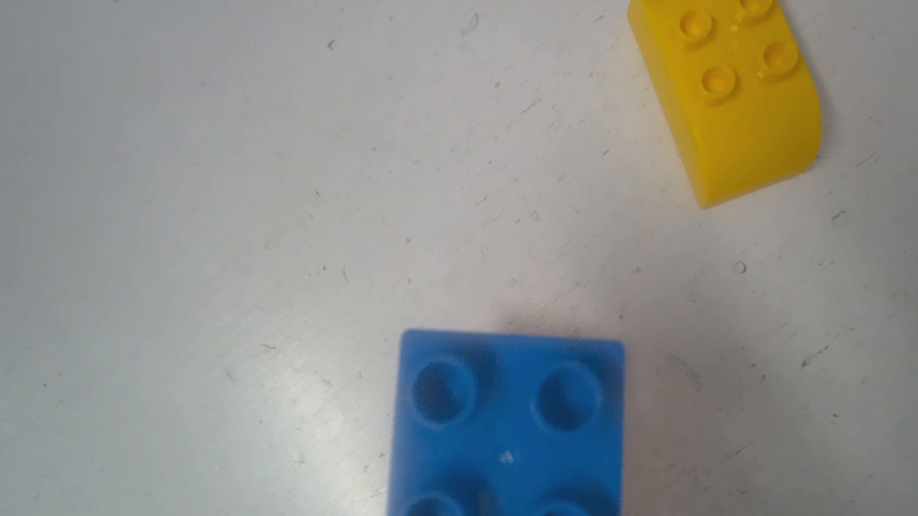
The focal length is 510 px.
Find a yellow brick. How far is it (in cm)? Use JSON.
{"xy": [721, 52], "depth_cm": 13.1}
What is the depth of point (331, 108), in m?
0.167
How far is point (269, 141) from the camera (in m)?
0.169
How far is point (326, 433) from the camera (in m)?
0.152
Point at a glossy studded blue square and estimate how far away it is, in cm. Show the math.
Location: (508, 410)
Edge pixels: (392, 459), (621, 472)
Span in pixels = √((621 - 392)² + (472 - 459)²) = 229 px
Real span ≈ 3.1 cm
Depth = focal length × real span / span in pixels = 510 × 3.1 / 229 = 6.9 cm
